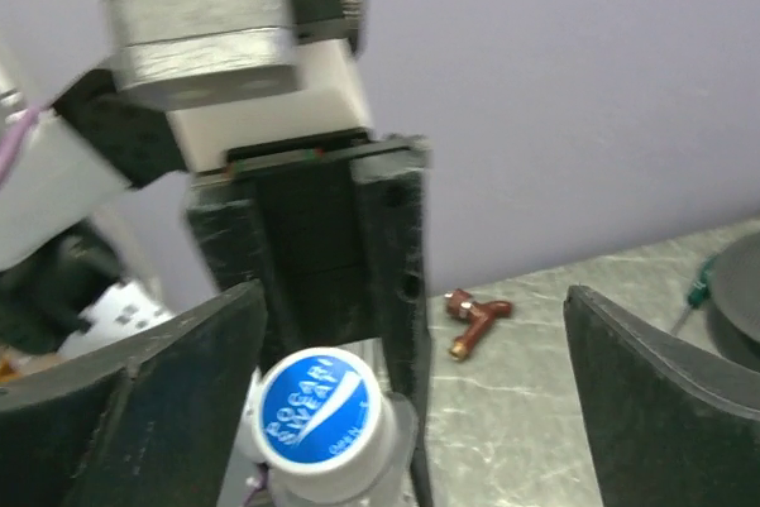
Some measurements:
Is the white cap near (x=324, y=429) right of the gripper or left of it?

The white cap near (x=324, y=429)? left.

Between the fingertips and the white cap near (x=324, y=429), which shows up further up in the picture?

In the picture, the fingertips appear further up.

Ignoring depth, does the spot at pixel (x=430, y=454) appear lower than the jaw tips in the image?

Yes.

